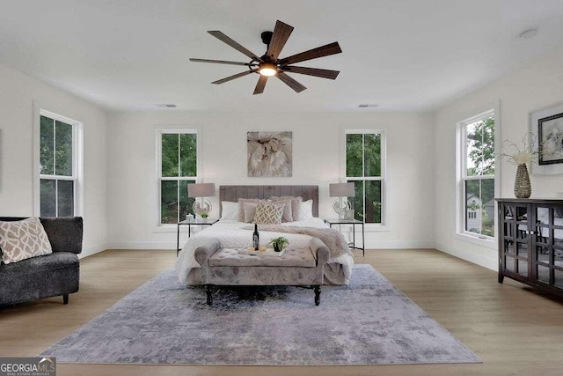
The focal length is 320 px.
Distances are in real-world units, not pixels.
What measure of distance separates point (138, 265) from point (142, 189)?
1.86m

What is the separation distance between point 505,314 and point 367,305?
126 cm

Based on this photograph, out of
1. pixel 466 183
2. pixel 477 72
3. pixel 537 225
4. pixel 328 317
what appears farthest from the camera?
pixel 466 183

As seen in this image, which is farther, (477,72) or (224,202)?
(224,202)

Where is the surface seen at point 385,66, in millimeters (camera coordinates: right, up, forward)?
(1314, 1530, 3992)

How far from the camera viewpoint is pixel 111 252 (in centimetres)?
593

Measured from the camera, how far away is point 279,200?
5.66 metres

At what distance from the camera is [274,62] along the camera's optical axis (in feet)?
9.61

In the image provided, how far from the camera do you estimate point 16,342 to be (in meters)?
2.43

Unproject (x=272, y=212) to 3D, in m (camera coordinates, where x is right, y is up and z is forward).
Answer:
(-0.15, -0.40, 5.09)

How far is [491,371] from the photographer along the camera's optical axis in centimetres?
207

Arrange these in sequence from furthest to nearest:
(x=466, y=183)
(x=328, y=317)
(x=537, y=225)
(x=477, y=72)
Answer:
(x=466, y=183) → (x=477, y=72) → (x=537, y=225) → (x=328, y=317)

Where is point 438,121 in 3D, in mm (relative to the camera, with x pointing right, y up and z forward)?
(3065, 1288, 6184)

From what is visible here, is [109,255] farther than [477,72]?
Yes

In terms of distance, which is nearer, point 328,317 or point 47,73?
point 328,317

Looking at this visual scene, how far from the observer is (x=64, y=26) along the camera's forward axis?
3014 millimetres

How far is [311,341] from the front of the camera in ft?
8.07

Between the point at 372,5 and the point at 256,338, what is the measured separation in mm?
2901

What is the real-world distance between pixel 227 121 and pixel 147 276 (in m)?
3.29

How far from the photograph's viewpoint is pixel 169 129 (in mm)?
6301

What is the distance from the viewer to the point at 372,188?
6.46m

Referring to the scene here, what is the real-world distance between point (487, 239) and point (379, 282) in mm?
2182

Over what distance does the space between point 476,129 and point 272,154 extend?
3.57 meters
